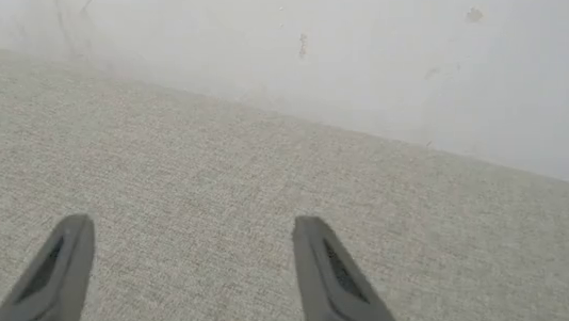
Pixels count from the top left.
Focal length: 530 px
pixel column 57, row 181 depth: 8.9 inches
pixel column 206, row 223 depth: 8.5 inches
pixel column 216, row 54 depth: 19.6 inches
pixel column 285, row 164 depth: 10.6 inches
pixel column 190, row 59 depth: 20.1 inches
